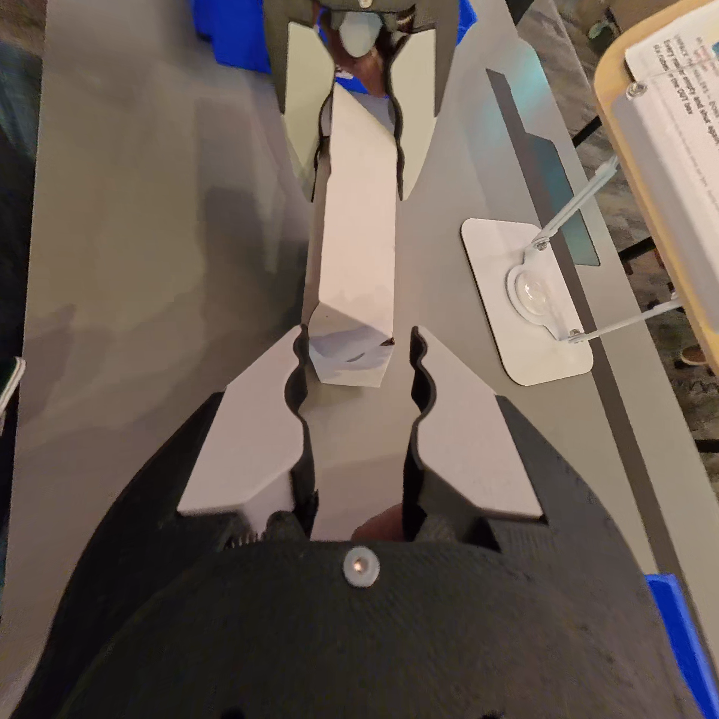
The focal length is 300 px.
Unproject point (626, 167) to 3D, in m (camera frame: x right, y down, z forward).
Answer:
(0.230, -0.165, 0.260)

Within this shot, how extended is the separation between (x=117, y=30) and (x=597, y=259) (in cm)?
67.1

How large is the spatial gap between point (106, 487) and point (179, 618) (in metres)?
0.206

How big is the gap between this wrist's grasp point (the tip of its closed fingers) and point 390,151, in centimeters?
13.3

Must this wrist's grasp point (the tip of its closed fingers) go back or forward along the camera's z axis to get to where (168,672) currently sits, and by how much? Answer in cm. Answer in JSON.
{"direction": "back", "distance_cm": 11.3}

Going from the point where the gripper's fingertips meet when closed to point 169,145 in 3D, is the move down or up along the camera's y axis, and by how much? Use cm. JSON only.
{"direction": "up", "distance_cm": 17.9}

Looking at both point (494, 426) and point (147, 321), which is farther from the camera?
point (147, 321)

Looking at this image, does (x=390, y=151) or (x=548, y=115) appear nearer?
(x=390, y=151)

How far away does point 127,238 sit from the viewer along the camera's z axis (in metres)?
0.238

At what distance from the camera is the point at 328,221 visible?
0.518 feet

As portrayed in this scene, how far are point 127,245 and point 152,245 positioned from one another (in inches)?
0.64

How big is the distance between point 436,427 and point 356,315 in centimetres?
8.3

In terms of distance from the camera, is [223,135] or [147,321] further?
[223,135]

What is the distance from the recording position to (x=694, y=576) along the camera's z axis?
0.376 m

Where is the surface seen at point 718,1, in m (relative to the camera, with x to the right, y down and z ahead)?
(0.282, -0.282, 0.237)

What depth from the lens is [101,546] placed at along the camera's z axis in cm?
5.6

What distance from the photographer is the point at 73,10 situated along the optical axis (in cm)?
27.3

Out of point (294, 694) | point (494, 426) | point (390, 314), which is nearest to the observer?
point (294, 694)

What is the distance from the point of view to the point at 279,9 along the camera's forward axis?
15.6 centimetres

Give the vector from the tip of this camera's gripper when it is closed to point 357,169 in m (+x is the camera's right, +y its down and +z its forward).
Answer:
(-0.002, -0.098, 0.026)

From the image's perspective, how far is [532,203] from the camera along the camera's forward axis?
1.540 ft

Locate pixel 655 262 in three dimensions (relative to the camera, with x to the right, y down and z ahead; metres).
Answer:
(2.069, -0.676, 2.108)

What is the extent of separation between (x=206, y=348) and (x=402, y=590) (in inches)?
9.20

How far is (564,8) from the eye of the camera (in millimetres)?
2783

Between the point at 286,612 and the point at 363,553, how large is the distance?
0.56 inches

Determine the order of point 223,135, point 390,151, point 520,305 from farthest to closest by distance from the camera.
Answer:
point 520,305
point 223,135
point 390,151

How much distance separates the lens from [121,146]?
10.08 inches
